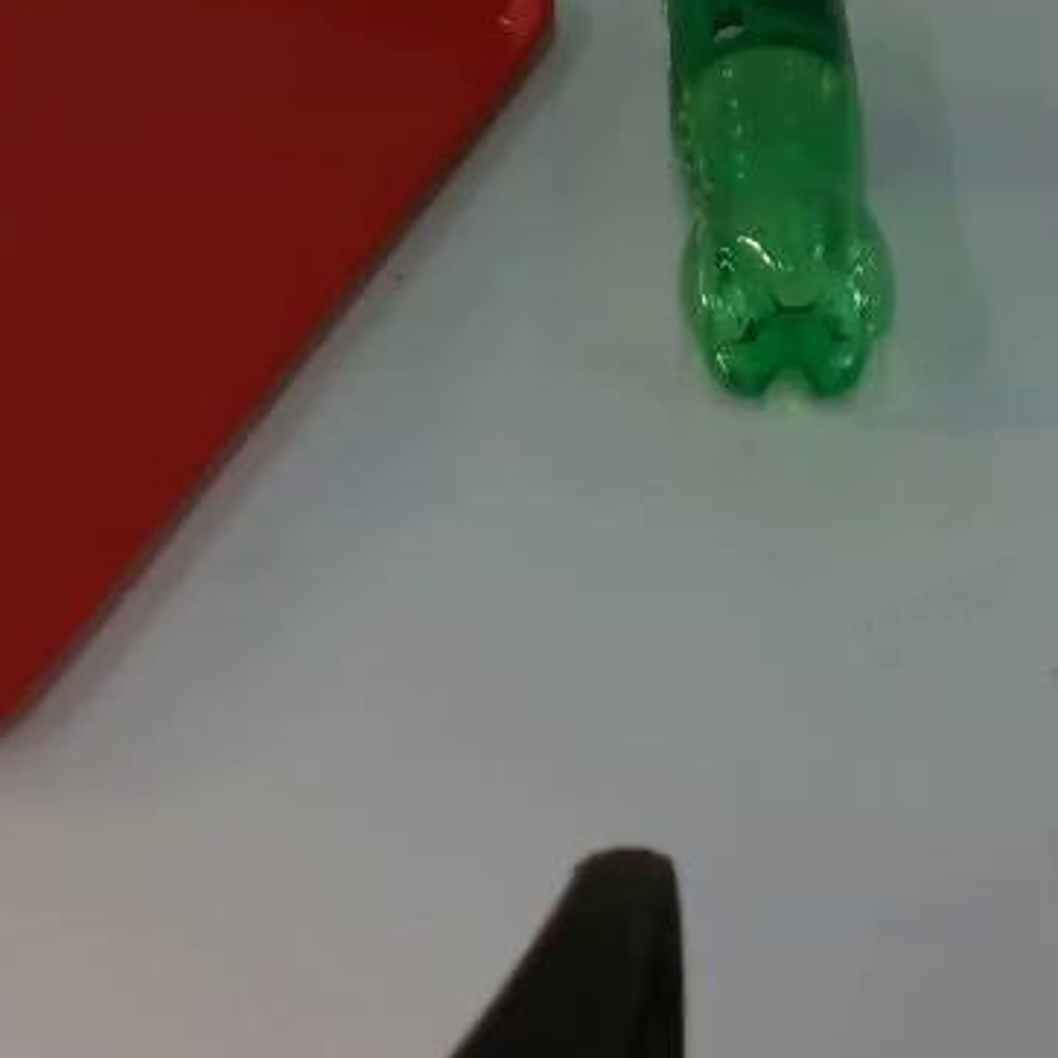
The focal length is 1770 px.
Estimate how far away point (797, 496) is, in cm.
49.0
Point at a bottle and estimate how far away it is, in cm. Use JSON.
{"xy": [791, 290], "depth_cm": 47.8}
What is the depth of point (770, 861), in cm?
41.8
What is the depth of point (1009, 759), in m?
0.433
